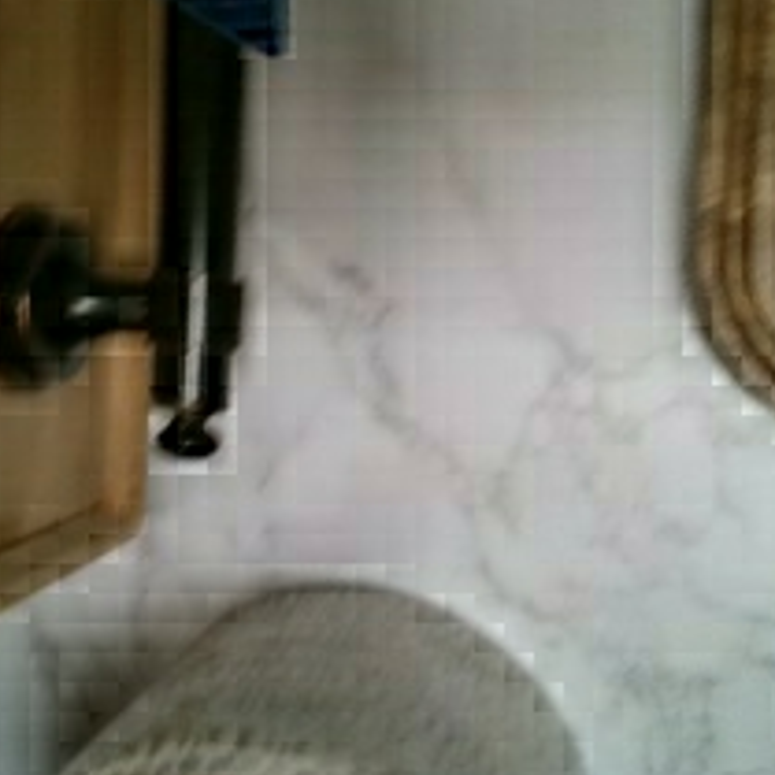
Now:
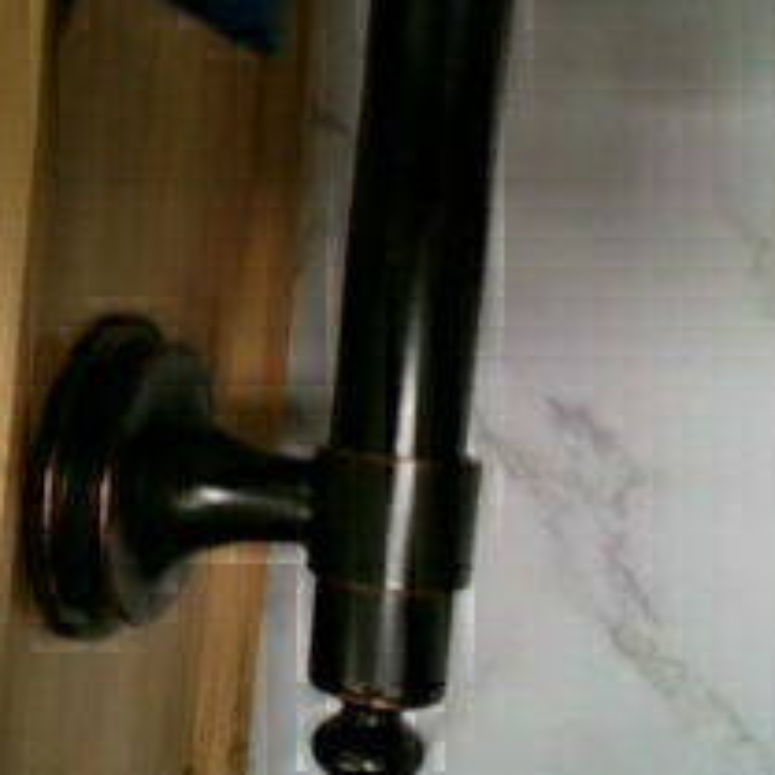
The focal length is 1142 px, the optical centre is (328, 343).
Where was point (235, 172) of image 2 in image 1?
[109, 112]
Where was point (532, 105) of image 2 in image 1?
[314, 62]
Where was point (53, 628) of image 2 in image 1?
[0, 380]
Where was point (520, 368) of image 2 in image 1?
[312, 240]
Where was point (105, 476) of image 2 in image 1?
[26, 292]
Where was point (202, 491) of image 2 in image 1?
[83, 300]
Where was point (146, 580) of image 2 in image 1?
[52, 352]
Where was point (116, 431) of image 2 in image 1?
[29, 263]
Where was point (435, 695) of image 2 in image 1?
[225, 405]
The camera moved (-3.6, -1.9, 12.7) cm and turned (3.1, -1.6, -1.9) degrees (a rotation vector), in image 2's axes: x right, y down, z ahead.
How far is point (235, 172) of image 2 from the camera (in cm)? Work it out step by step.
Match in image 1: (109, 112)
Lens distortion: small
Corrected for the turn = (109, 112) rotated by (-3.1, 1.6, 1.9) degrees = (150, 170)
Parallax in x = 150 - 235 = -85 px
Pixels from centre = 150 - 328 = -178 px
Depth = (focal length · move right - pixels from centre · move ahead) / parallax = (1142 · (-3.6) - (-178) · 12.7) / (-85) = (-4111.2 - (-2260.6)) / (-85) = -1850.6 / (-85) = 21.8 cm
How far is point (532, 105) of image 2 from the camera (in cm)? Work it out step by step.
Match in image 1: (314, 62)
Lens distortion: small
Corrected for the turn = (314, 62) rotated by (-3.1, 1.6, 1.9) degrees = (354, 127)
Parallax in x = 354 - 532 = -178 px
Pixels from centre = 354 - 328 = 26 px
Depth = (focal length · move right - pixels from centre · move ahead) / parallax = (1142 · (-3.6) - 26 · 12.7) / (-178) = (-4111.2 - 330.2) / (-178) = -4441.4 / (-178) = 25.0 cm
